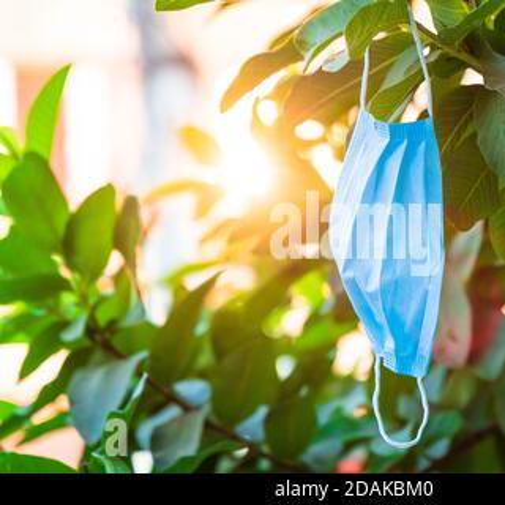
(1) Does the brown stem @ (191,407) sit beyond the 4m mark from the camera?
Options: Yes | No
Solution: No
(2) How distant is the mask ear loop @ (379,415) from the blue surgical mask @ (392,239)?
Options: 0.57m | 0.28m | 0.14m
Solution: 0.14m
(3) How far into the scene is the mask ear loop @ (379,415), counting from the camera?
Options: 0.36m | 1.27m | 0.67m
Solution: 1.27m
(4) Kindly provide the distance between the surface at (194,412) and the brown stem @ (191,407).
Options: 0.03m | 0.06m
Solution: 0.03m
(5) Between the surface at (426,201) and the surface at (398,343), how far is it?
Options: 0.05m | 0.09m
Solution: 0.09m
